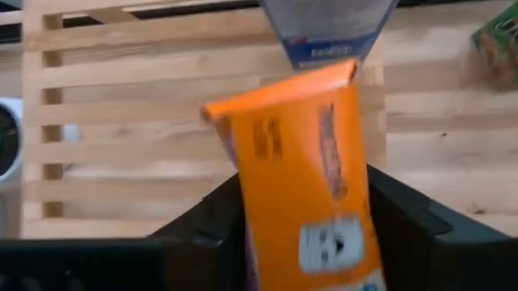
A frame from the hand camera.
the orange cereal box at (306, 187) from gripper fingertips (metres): 0.041
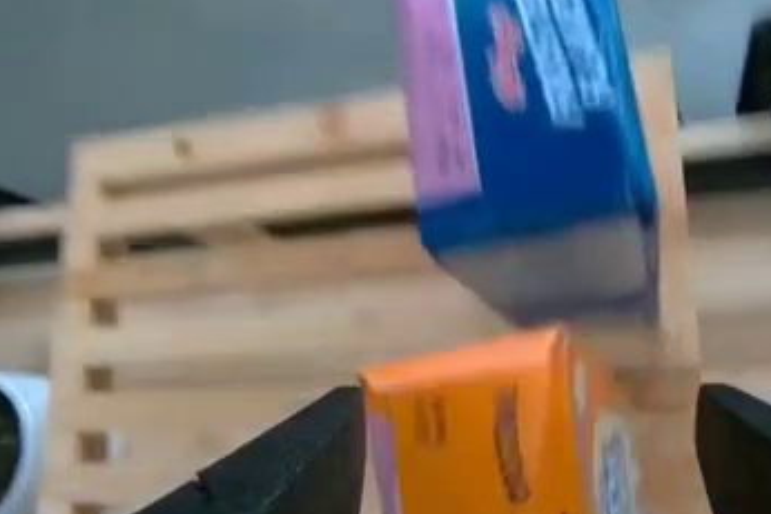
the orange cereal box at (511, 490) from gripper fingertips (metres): 0.013
